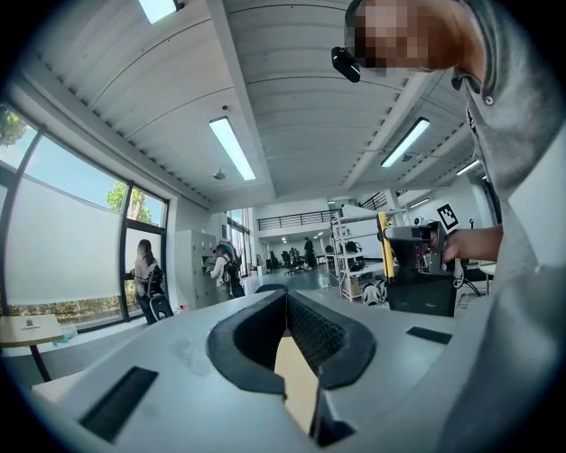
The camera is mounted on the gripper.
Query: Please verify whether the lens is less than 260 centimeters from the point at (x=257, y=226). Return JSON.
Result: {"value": false}
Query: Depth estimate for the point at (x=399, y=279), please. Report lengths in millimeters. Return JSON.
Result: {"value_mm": 829}
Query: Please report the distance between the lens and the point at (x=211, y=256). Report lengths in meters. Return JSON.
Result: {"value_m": 2.772}
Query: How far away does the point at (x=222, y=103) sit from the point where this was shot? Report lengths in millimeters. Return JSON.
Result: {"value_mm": 1152}
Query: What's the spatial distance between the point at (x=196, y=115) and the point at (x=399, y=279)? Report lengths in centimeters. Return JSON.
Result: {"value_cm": 259.0}
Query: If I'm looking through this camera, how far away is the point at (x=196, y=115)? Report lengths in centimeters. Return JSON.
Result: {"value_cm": 120.3}
